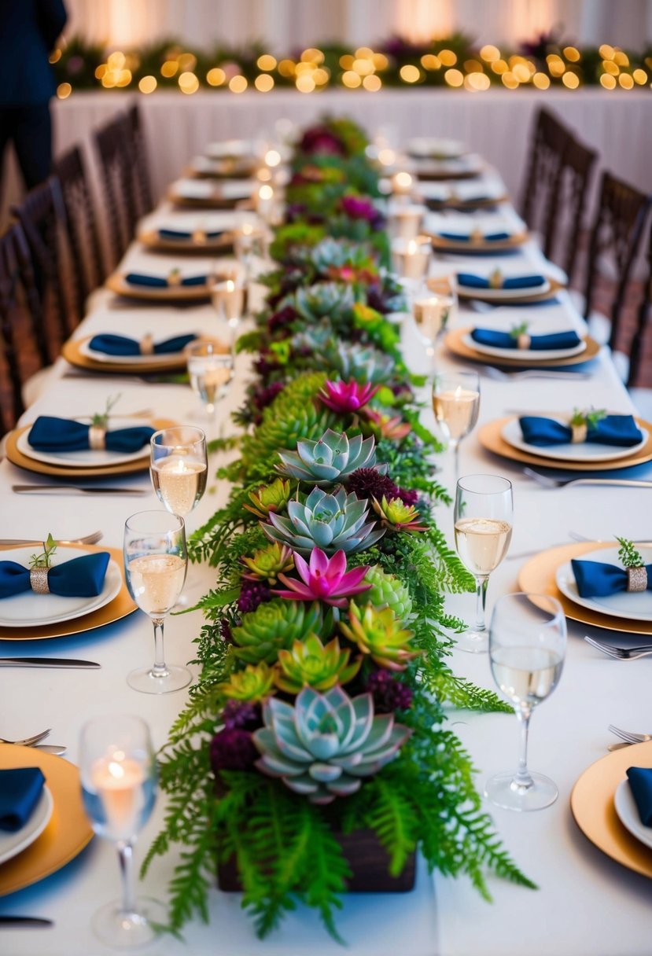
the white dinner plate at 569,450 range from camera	300 cm
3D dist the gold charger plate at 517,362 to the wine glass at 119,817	188 cm
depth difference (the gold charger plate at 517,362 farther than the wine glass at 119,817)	169 cm
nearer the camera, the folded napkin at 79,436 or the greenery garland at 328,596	the greenery garland
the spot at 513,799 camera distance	211 cm
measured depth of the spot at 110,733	183 cm
